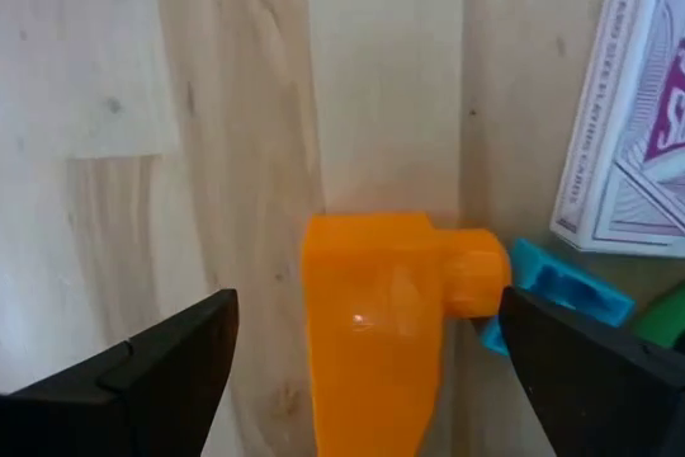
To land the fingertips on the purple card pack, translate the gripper 7.5 cm right, 2.5 cm up and 1.1 cm forward.
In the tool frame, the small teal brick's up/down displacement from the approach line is 0.3 cm up.
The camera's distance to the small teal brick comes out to 11.8 cm.
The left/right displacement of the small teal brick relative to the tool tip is 5.0 cm right.
